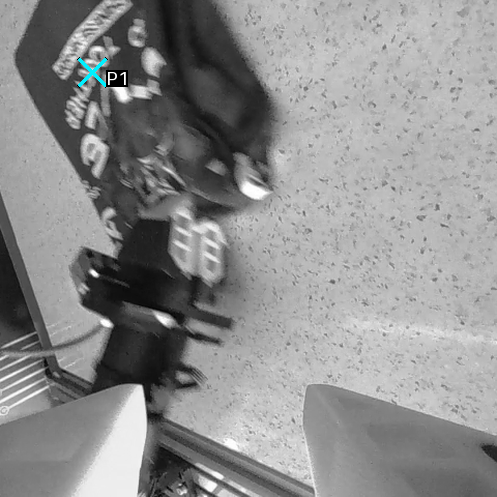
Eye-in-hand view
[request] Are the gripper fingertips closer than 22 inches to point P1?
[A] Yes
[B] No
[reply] A
